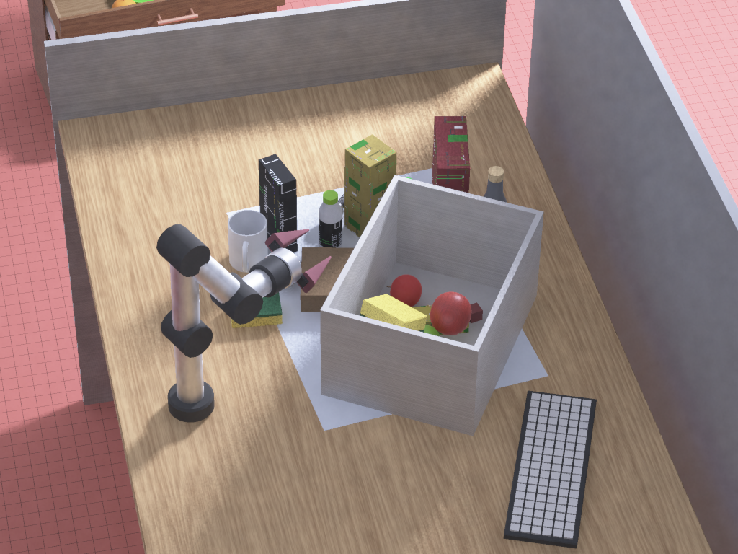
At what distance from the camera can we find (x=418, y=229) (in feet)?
14.570

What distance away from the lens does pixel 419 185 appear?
436.5 cm

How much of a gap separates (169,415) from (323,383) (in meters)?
0.291

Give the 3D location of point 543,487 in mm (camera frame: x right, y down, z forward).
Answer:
(313, 376, 4076)

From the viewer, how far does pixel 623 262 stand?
4560 millimetres

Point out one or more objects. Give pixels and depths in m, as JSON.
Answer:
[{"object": "mug", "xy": [246, 239], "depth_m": 4.442}, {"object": "bottle", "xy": [330, 221], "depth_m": 4.484}]

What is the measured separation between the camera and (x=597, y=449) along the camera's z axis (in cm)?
416.8

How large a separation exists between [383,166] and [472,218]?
217 millimetres

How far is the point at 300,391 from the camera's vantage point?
426.7 centimetres

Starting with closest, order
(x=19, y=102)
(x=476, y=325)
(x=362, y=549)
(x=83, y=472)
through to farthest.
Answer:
(x=362, y=549) → (x=476, y=325) → (x=83, y=472) → (x=19, y=102)

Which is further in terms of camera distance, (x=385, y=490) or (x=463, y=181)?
(x=463, y=181)

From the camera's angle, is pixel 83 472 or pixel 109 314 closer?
pixel 109 314

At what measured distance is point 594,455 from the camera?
13.635 feet

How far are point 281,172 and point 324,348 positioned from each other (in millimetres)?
434

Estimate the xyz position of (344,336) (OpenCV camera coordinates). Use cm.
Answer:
(-4.5, 10.8, 413.4)

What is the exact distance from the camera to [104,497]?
17.141 ft

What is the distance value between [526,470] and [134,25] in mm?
2191

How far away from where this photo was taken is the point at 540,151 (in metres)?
5.076
